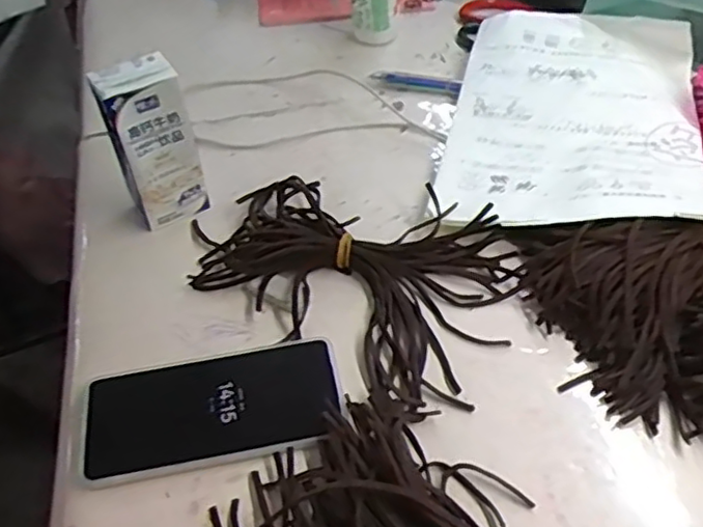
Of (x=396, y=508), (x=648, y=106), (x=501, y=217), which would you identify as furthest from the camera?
(x=648, y=106)

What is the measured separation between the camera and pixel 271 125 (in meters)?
0.644

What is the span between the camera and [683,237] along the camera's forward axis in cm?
46.3

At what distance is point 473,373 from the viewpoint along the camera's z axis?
45.0 centimetres

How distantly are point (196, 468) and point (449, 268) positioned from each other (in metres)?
0.231

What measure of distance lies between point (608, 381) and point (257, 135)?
379 millimetres

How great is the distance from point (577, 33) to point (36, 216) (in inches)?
36.36

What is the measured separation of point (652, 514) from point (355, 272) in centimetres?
25.3

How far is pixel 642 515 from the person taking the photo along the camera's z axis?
1.275 feet

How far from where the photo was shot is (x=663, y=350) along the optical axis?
432mm

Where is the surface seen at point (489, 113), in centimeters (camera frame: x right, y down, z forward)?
(12.7, -13.8, 61.8)

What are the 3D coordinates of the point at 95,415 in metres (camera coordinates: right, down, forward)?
(-0.165, 0.098, 0.433)

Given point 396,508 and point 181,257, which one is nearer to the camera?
point 396,508

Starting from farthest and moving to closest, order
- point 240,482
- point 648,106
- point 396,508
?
1. point 648,106
2. point 240,482
3. point 396,508

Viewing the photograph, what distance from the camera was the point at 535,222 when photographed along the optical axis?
0.511 m

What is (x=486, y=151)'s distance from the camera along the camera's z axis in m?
0.582

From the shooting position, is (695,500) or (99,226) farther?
(99,226)

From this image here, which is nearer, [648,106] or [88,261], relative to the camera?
[88,261]

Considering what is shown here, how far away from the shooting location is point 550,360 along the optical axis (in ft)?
1.502

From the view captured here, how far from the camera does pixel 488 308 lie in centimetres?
48.9

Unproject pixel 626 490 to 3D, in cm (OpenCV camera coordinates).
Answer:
(16.3, 13.4, 39.9)

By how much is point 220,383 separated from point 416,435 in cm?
13.4

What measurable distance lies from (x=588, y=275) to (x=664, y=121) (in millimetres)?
208
